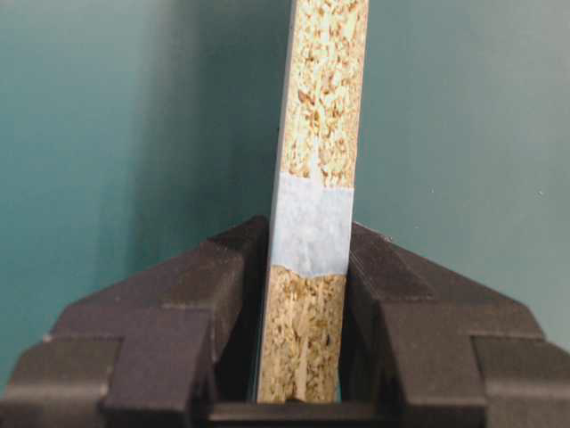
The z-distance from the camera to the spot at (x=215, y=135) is 140 mm.
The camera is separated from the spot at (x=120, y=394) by 64 mm.
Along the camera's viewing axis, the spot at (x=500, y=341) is 73 mm out.
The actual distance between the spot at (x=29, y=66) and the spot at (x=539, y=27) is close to 130 mm.
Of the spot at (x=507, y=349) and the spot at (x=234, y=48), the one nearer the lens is the spot at (x=507, y=349).
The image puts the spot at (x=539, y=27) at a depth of 147 mm.
